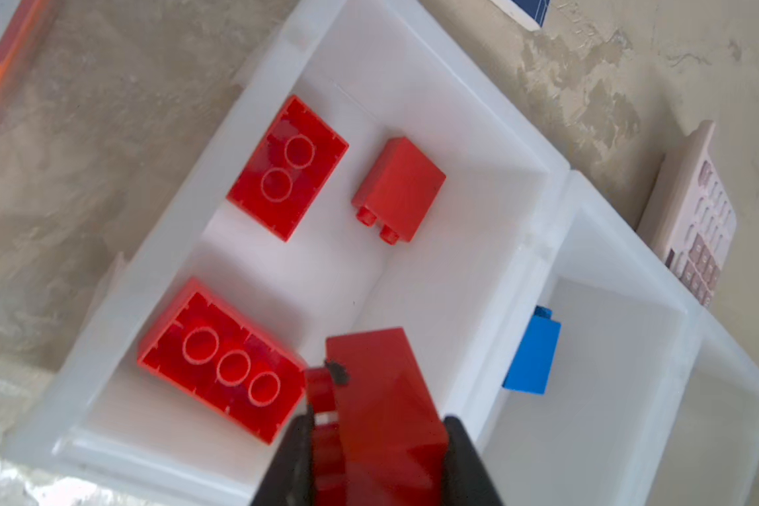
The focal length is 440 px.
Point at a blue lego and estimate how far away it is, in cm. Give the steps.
Position in the image: (533, 359)
Edges: (521, 391), (552, 320)
Apparent span = √((552 − 521)² + (391 − 320)²) = 77 px
Actual span ≈ 4.0 cm
Depth = focal length × actual span ÷ apparent span = 440 × 4.0 ÷ 77 = 22.9 cm
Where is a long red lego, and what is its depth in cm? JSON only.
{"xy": [203, 348], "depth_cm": 17.1}
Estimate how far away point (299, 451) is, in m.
0.073
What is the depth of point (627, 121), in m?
0.324
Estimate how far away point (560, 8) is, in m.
0.287
